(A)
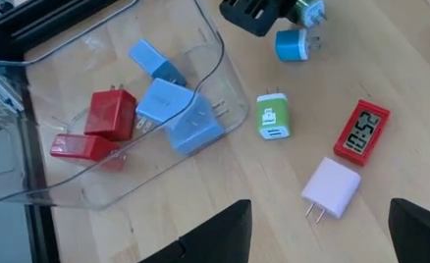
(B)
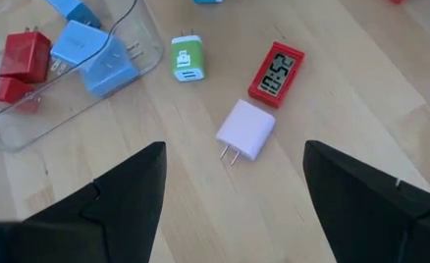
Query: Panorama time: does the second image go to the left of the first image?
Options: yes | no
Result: no
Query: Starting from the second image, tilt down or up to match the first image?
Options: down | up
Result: up
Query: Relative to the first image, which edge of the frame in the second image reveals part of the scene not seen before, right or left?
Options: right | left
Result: right
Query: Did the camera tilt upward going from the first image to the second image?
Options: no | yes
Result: no
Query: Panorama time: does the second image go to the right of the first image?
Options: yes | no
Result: yes
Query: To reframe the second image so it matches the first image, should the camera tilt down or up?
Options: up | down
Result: up
